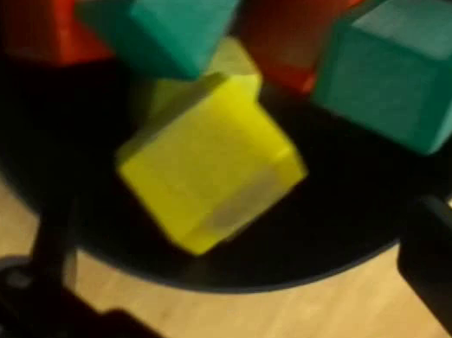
If a gripper meant to grasp the leftmost of the green block at pixel (416, 46) or the yellow block at pixel (209, 162) in the image slipped onto the other one, which did it end up grasping? the green block
To centre the green block at pixel (416, 46) in a zoomed-in view, which direction should the image itself be dragged, right or left? left
